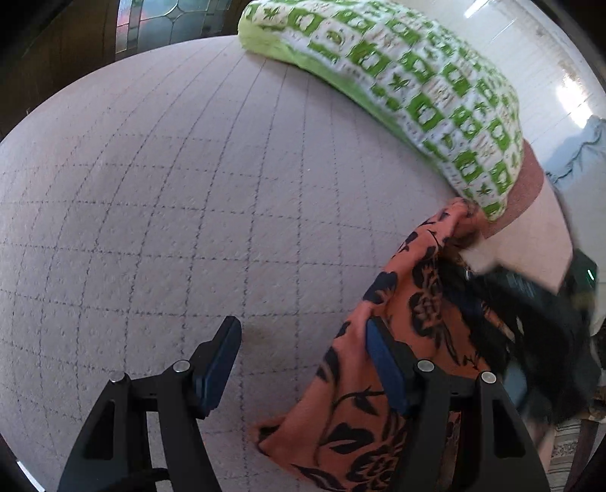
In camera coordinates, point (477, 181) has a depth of 23.7 centimeters.
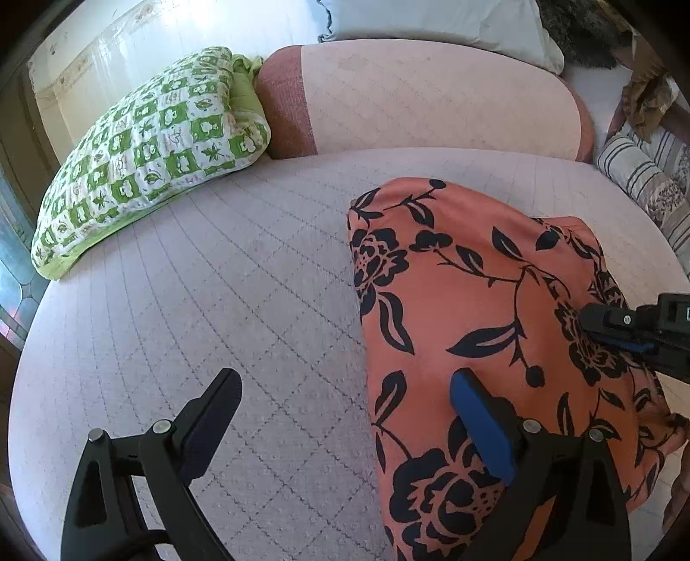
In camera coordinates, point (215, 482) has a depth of 12.6 centimeters.
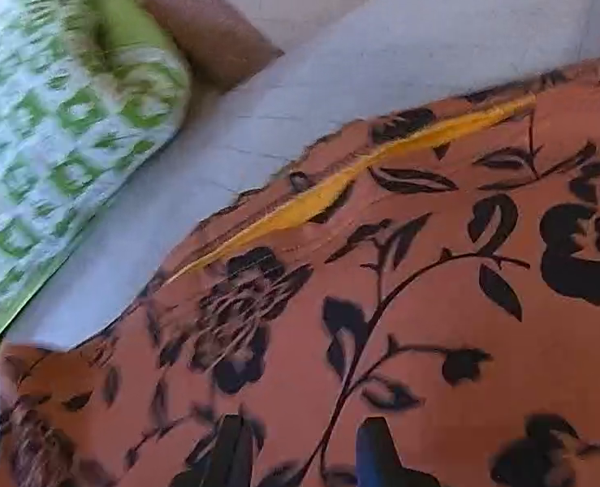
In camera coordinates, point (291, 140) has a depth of 34.6 centimeters.
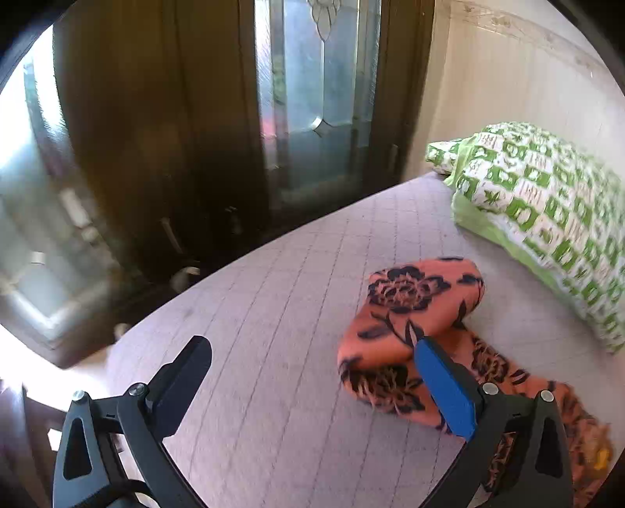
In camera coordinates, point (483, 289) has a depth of 18.6 centimeters.
